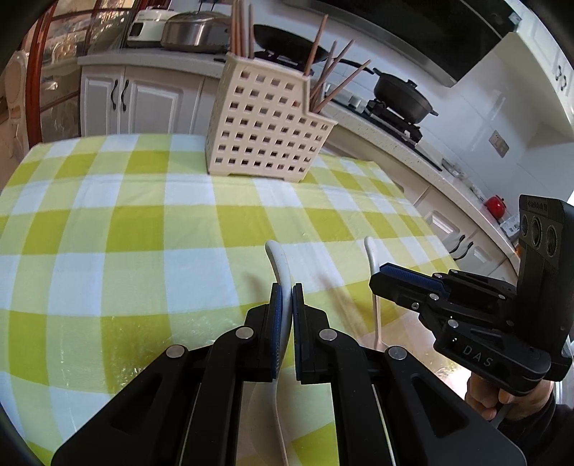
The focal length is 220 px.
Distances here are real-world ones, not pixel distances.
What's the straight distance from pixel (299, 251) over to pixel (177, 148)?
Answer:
225 millimeters
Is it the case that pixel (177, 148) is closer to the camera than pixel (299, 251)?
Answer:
nope
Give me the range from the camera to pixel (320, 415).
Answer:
123 millimeters
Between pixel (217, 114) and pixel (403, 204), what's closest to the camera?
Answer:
pixel (217, 114)
